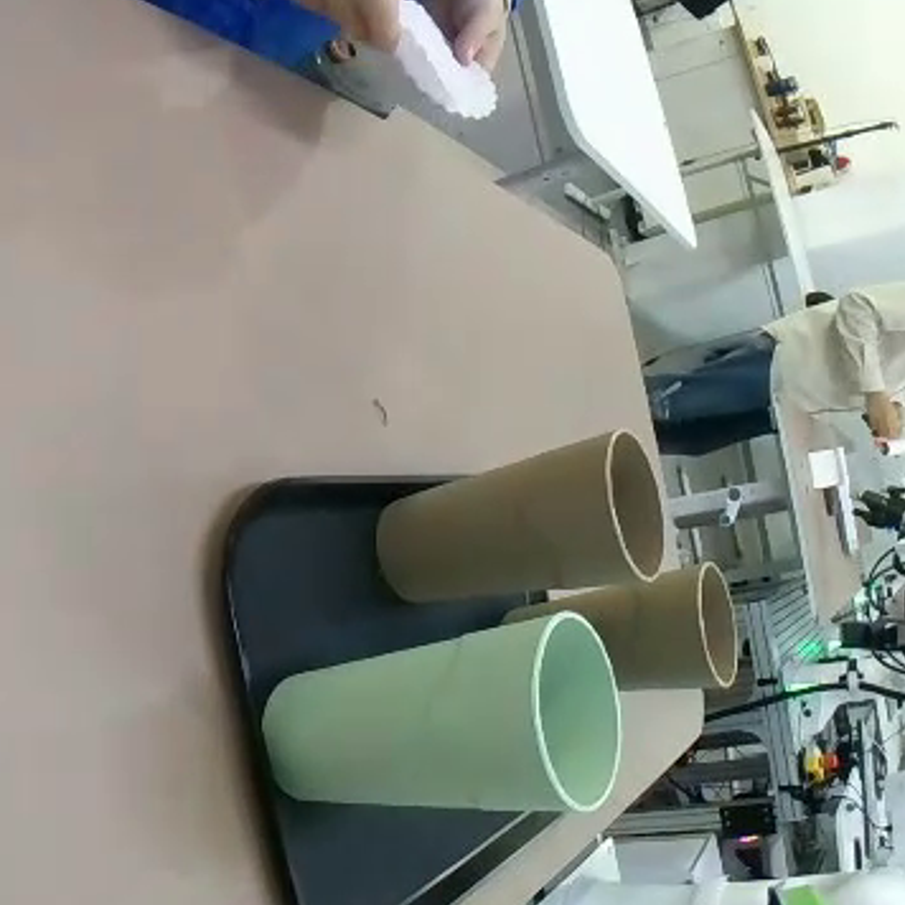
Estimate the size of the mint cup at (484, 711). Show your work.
True size ≈ 17.0 cm
Edges: (265, 711), (619, 711)
Size in the image = 619 − 265 = 354 px
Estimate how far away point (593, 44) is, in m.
1.27
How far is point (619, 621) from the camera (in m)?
0.61
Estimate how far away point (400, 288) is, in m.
0.62
